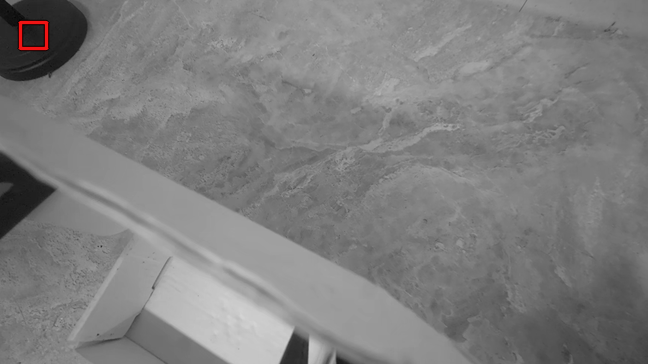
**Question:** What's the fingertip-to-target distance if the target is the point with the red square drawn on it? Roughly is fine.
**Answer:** 44 cm.

